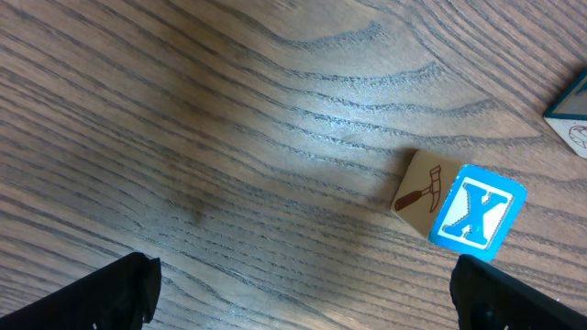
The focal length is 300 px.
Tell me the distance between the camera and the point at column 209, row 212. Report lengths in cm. Approximately 12.5 centimeters.
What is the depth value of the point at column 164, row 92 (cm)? 11.4 centimeters from the camera.
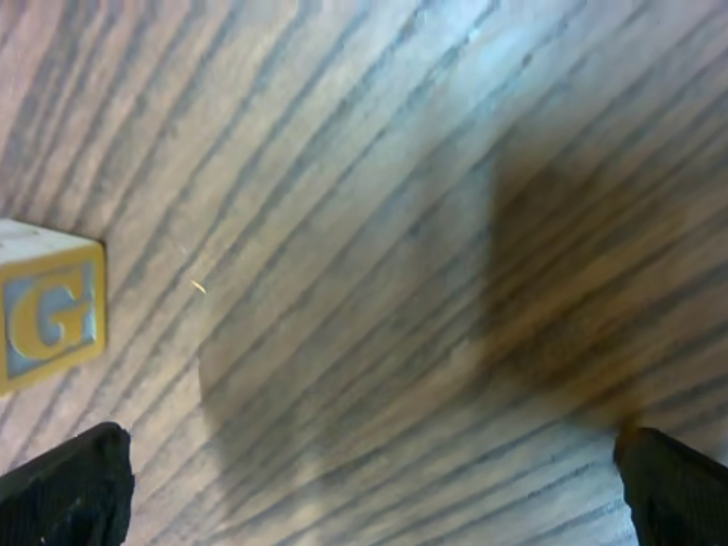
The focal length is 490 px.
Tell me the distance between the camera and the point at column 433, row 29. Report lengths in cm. Approximately 8.8 centimeters.
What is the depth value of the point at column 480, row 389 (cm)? 10.2 centimeters from the camera.
